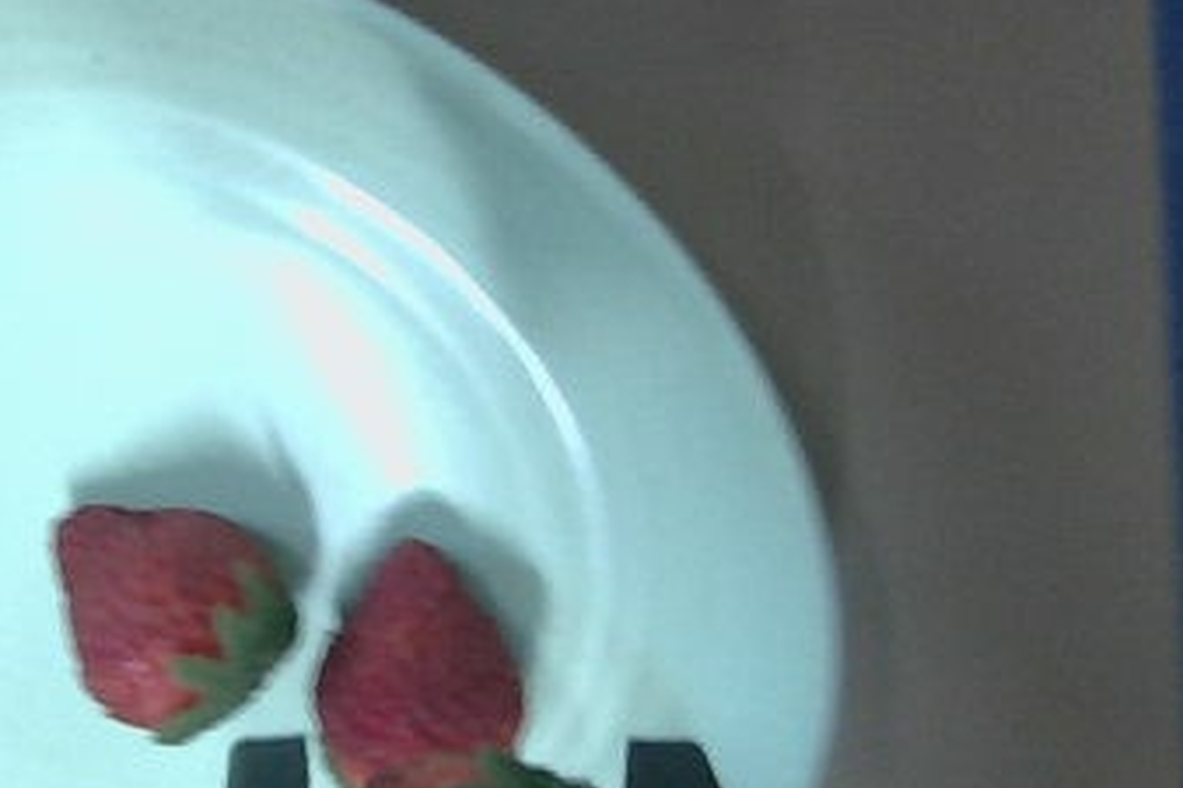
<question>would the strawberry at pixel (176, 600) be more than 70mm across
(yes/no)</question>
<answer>no</answer>
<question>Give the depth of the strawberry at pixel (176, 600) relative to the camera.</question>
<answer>about 23.5cm</answer>
